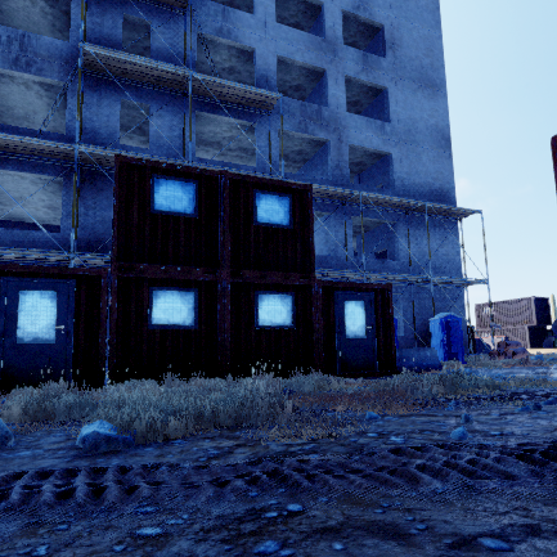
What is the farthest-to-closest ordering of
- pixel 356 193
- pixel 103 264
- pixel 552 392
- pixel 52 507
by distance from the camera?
1. pixel 356 193
2. pixel 103 264
3. pixel 552 392
4. pixel 52 507

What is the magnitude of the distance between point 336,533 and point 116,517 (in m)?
0.94

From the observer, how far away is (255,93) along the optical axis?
1902cm

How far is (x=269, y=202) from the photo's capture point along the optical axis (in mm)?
10774

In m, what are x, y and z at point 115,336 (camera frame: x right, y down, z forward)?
(-3.40, 1.24, 8.77)

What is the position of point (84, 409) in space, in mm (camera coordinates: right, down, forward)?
(-2180, 1494, 4690)

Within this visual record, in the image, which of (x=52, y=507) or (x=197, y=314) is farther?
(x=197, y=314)

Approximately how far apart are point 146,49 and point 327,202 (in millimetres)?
12054

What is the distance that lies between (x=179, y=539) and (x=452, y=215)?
24.6 meters

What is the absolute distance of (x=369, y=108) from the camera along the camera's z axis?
86.6ft

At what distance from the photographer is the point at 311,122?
2155cm

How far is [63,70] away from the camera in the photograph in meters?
17.4

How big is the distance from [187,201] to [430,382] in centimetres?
684

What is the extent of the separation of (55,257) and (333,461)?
1439cm

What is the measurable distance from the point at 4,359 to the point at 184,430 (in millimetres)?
6328

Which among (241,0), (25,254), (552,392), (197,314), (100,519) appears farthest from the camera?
(241,0)

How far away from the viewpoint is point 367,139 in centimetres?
2274

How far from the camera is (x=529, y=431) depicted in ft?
10.3

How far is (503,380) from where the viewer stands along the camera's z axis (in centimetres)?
767

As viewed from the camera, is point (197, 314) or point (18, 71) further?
point (18, 71)

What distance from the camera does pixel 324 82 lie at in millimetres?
22701

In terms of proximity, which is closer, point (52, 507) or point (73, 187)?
point (52, 507)

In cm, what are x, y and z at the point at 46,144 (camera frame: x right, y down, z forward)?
(-799, -460, 1499)
